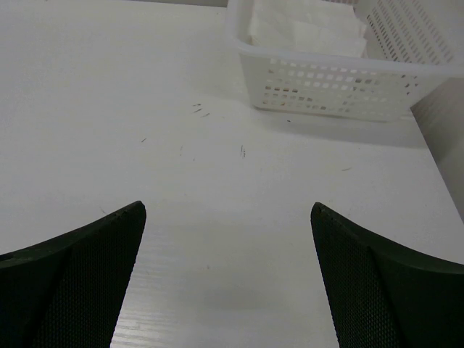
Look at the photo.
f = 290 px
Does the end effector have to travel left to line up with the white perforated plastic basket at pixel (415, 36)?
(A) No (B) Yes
(A) No
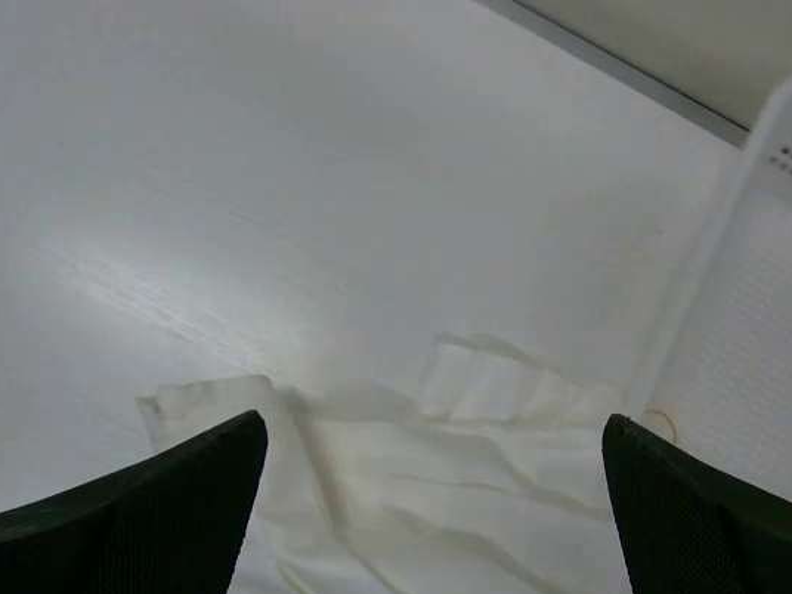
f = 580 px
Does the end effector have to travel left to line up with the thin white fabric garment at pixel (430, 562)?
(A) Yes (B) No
(A) Yes
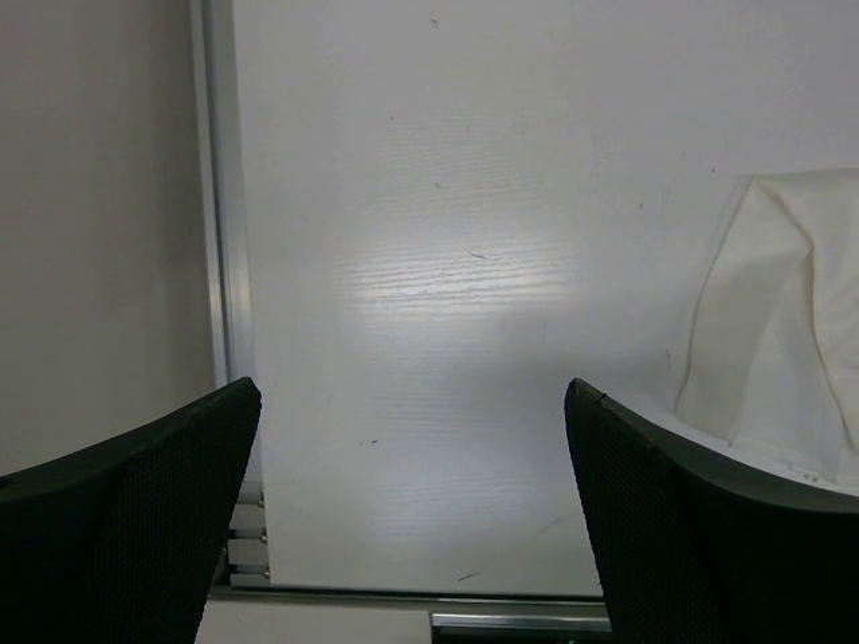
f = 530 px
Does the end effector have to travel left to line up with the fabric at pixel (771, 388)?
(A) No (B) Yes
(A) No
